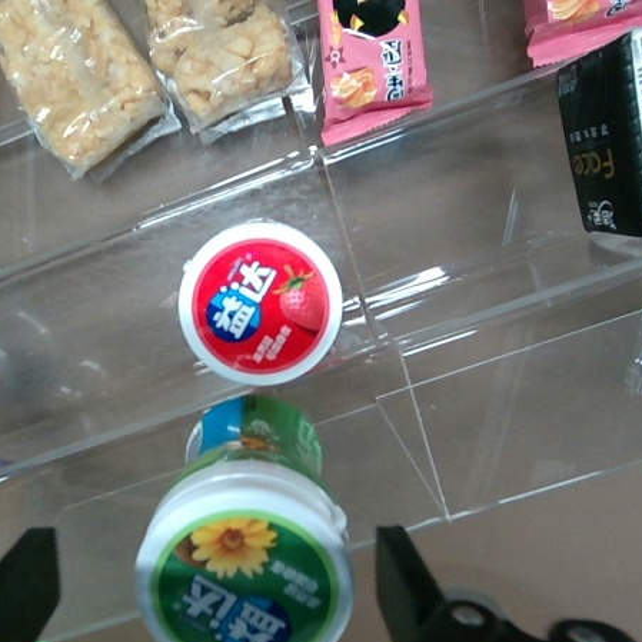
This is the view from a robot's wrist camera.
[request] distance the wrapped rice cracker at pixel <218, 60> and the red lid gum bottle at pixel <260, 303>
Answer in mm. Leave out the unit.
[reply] 159
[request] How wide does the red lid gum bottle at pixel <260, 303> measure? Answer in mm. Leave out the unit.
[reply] 53
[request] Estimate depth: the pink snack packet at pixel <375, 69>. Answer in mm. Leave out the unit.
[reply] 263
